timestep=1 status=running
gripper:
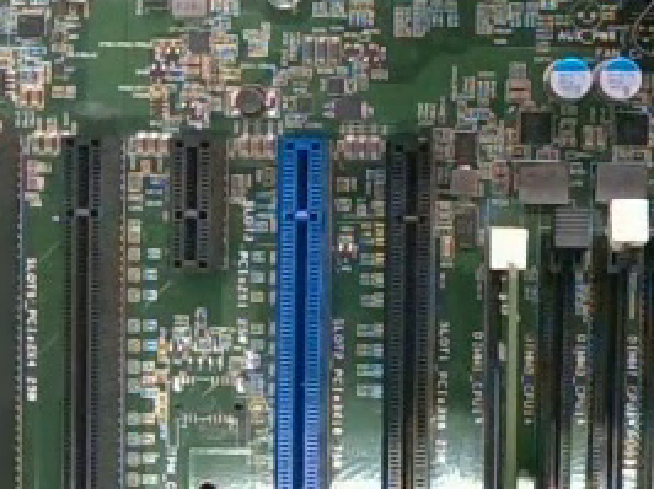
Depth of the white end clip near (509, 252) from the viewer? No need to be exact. About 167 millimetres.
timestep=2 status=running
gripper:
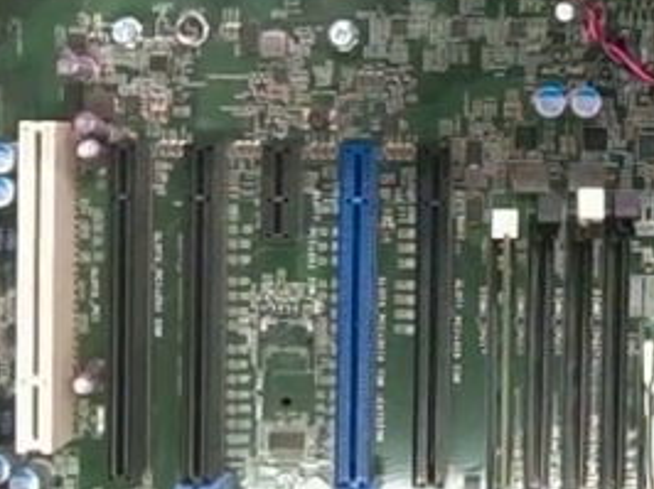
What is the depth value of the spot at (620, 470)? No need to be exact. About 257 millimetres.
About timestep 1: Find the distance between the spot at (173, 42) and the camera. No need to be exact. About 195 millimetres.
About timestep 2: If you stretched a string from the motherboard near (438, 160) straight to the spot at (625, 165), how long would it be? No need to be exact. About 50 millimetres.
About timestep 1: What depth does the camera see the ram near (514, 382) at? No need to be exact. About 188 millimetres.
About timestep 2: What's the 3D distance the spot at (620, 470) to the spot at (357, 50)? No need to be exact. About 134 millimetres.
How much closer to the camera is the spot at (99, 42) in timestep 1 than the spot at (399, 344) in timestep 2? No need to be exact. 68 millimetres.
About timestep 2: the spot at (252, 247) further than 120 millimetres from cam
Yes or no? Yes.
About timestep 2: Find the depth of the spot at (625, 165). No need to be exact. About 252 millimetres.
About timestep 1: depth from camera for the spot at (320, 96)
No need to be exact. About 191 millimetres.
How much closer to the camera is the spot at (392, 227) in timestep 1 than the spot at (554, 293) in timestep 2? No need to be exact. 68 millimetres.
